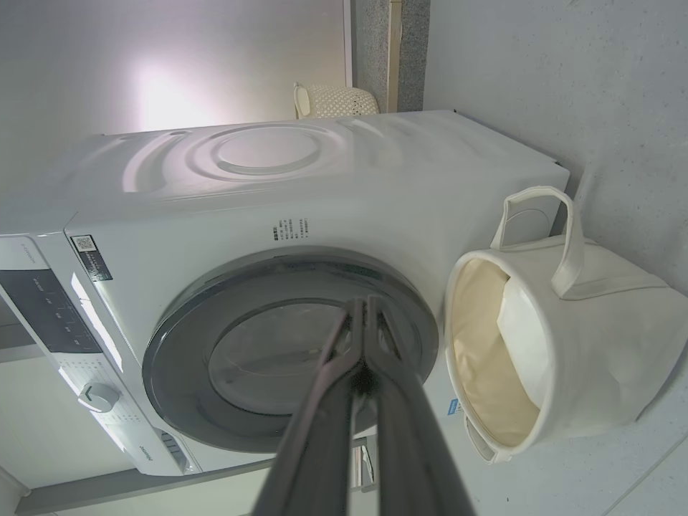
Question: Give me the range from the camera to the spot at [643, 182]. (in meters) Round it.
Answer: 0.44 meters

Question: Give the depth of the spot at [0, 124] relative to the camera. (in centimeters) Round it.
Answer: 110 centimeters

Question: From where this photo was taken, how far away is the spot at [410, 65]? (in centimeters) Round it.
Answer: 98 centimeters

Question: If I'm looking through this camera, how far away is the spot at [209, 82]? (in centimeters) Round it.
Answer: 118 centimeters

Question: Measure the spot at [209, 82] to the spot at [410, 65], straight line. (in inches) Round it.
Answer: 26 inches

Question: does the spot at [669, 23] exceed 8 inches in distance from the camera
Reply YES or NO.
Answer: YES

